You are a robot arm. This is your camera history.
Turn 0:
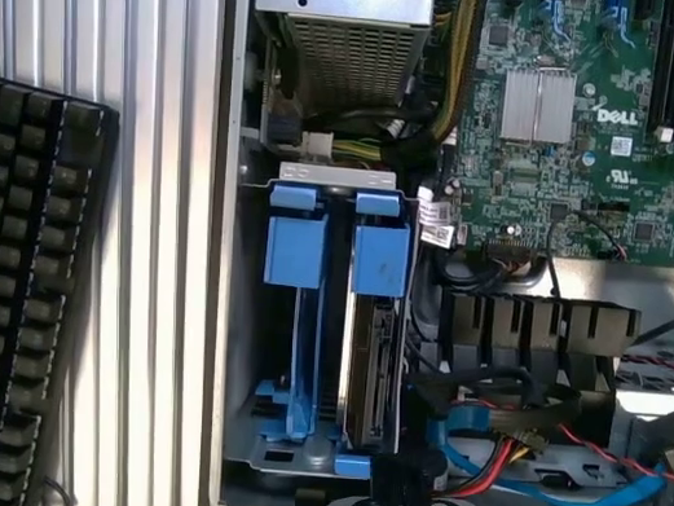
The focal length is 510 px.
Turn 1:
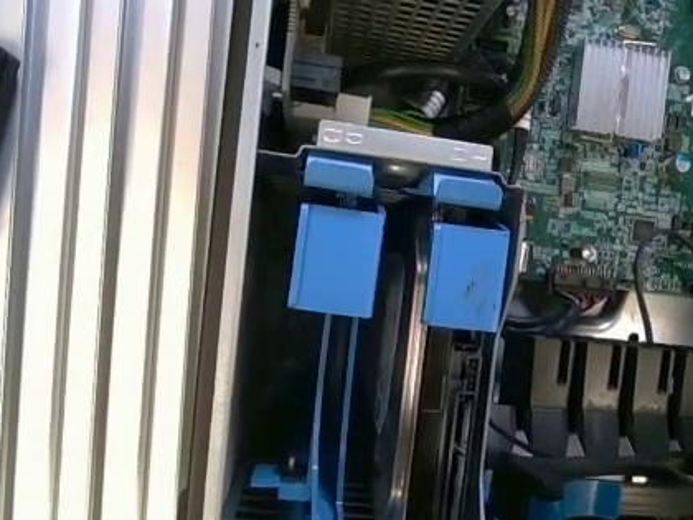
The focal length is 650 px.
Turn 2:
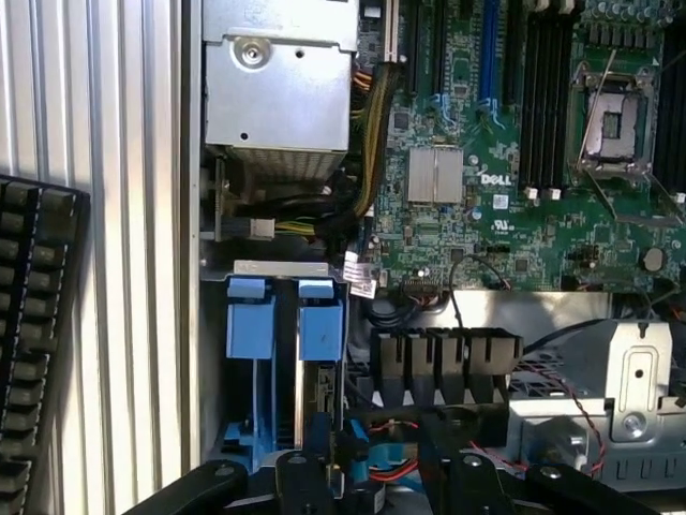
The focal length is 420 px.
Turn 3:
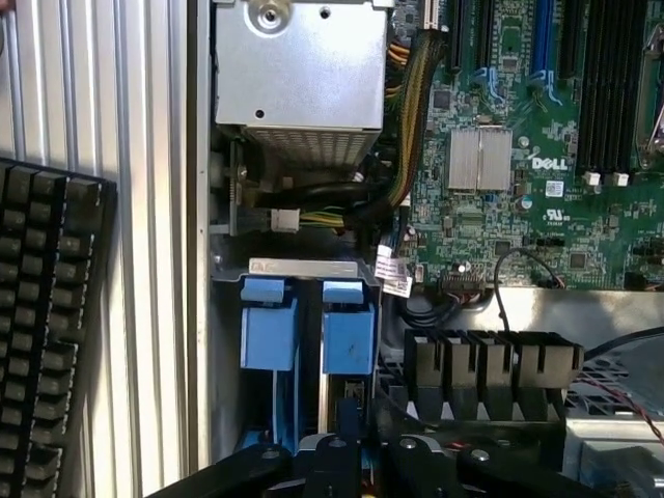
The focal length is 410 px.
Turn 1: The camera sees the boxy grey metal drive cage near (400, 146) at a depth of 16.0 cm.
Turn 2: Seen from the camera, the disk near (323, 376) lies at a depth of 20.9 cm.
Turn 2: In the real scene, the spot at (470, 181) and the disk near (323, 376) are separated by 21.1 cm, point to point.
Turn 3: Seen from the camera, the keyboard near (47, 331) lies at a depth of 29.6 cm.
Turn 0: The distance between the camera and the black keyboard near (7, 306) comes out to 32.5 cm.
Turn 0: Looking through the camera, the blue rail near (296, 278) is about 19.6 cm away.
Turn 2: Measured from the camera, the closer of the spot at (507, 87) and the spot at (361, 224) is the spot at (361, 224).
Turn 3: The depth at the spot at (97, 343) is 32.7 cm.
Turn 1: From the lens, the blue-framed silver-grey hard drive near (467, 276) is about 16.2 cm away.
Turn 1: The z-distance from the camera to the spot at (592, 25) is 29.9 cm.
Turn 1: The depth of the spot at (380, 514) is 18.5 cm.
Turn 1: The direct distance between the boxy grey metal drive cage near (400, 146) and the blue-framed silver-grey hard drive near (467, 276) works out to 3.6 cm.
